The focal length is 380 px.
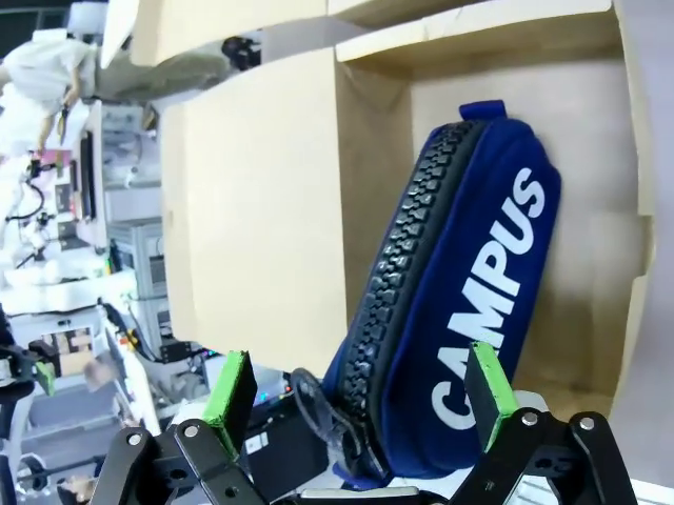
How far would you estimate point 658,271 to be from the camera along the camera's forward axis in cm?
18.1

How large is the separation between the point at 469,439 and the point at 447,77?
0.244 metres

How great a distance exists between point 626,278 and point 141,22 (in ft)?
1.491

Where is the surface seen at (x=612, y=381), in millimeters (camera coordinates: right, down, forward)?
(190, 84, 210)

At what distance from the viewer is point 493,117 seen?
0.203m

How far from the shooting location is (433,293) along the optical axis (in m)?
0.171

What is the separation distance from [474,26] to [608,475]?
0.640 ft

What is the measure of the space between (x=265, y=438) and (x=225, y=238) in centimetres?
154.9

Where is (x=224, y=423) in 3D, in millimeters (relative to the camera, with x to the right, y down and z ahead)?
(-33, 48, 104)

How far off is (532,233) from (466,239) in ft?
0.192

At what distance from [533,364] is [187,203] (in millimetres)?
321

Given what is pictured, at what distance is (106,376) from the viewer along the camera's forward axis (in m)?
2.095

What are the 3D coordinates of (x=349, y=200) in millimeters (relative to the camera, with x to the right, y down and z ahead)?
(8, -41, 260)

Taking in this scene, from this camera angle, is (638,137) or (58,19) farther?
(58,19)

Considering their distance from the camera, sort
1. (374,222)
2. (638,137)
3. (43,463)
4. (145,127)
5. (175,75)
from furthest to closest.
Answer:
(145,127) > (175,75) > (43,463) > (374,222) > (638,137)

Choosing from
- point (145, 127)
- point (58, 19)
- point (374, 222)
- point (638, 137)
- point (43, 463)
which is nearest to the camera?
point (638, 137)

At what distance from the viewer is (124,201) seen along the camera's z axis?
2592 mm

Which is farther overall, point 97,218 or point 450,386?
point 97,218

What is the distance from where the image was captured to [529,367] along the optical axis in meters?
0.258

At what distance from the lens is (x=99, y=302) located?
147.3cm

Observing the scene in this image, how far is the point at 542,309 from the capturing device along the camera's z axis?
24.6 centimetres

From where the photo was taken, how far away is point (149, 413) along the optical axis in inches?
62.97

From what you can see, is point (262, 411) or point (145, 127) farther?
point (145, 127)
